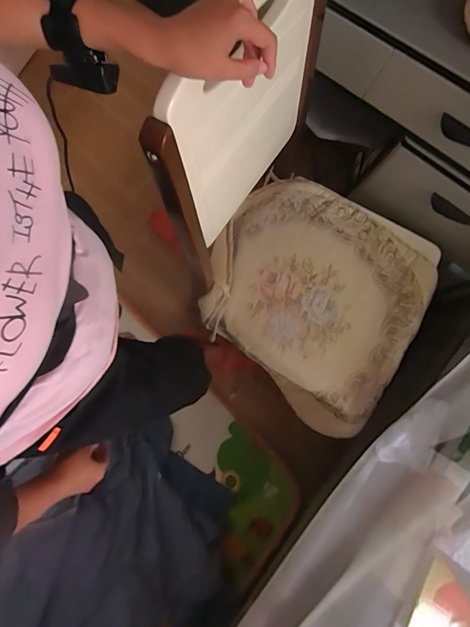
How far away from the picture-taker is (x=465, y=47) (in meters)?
0.572

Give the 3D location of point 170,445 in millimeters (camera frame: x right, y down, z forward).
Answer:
(-203, 353, 1171)

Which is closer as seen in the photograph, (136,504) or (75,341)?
(75,341)

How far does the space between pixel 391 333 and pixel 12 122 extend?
2.675 ft

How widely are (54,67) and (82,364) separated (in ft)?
1.021

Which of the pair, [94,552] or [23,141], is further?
[94,552]

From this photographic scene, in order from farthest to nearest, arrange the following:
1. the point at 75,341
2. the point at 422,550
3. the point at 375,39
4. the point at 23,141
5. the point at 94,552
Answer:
1. the point at 94,552
2. the point at 422,550
3. the point at 375,39
4. the point at 75,341
5. the point at 23,141

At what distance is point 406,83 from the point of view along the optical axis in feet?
2.062

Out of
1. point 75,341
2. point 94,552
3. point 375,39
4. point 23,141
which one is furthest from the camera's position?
point 94,552

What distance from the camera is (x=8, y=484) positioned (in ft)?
1.347

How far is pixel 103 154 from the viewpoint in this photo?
125.8cm

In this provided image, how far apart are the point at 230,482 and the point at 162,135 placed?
1.059 metres

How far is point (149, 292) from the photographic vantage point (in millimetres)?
1222

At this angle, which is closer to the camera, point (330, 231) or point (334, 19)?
point (334, 19)

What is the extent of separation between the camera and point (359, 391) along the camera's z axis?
842 mm

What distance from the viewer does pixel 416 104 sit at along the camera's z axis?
654 mm

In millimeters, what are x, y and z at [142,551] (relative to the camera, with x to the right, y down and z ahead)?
(-263, 595, 1124)

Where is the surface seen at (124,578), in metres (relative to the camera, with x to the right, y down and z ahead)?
(-0.317, 0.679, 1.157)

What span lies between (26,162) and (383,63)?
68.1cm

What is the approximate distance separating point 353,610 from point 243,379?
1.921 feet

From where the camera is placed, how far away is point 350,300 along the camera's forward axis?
87.0cm

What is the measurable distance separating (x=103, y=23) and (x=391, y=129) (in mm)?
655

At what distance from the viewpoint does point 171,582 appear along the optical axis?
1.161m
